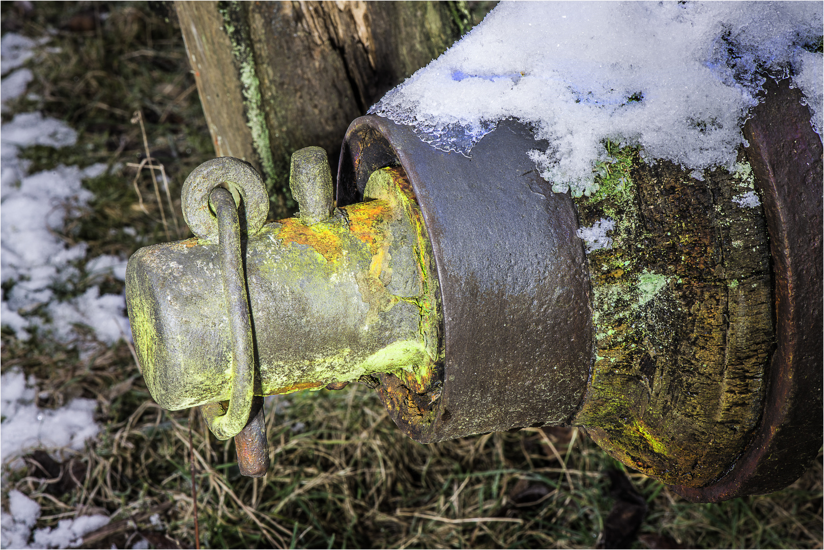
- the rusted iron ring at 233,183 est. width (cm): 4.0
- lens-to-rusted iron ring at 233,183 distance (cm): 42.6
